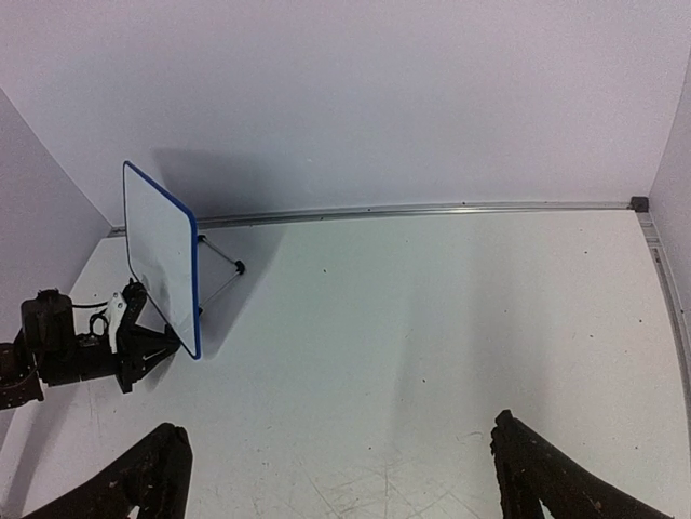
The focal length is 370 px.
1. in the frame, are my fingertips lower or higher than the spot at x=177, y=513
Higher
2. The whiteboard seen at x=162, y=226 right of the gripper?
Nope
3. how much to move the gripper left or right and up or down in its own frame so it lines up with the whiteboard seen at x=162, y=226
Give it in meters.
left: 0.226, down: 0.069
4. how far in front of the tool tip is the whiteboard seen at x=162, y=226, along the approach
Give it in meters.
0.352
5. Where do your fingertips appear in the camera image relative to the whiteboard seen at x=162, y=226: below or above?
Below
